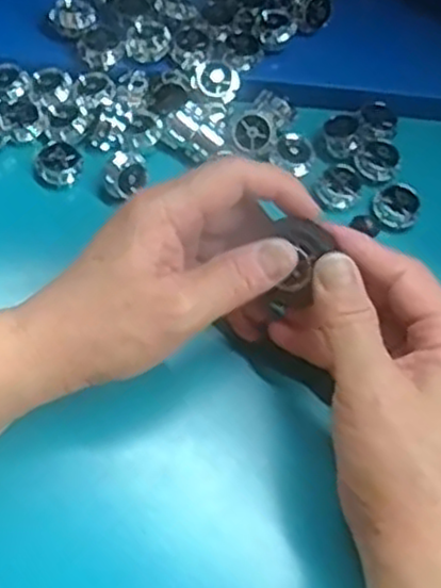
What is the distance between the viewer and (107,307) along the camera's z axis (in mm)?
307

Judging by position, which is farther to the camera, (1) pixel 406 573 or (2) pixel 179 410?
(2) pixel 179 410

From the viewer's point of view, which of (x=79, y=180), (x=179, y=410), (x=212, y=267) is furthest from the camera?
(x=79, y=180)

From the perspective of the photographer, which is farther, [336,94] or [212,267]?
[336,94]

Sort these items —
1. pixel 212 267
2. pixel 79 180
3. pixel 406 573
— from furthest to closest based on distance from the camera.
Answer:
pixel 79 180
pixel 212 267
pixel 406 573

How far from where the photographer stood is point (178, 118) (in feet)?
1.39

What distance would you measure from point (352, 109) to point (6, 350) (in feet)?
0.83

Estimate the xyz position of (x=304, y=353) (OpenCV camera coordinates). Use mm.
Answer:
(38, 27, 364)

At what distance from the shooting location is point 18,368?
1.010 feet

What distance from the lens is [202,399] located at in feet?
1.25

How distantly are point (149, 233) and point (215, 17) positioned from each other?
19.4cm

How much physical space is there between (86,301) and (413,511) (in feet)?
0.48

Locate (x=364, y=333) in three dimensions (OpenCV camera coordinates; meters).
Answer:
(0.056, 0.015, 0.311)

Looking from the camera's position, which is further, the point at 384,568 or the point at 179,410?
the point at 179,410

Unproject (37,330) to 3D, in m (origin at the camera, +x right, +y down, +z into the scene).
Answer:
(-0.074, 0.015, 0.310)

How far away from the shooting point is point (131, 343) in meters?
0.31

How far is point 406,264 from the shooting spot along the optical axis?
0.34 m

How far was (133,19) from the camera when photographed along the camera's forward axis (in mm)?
436

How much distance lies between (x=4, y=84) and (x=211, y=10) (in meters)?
0.13

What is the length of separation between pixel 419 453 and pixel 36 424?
0.17 m

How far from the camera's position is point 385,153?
0.45 metres

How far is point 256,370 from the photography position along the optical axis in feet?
1.27

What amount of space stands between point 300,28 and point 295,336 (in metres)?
0.20
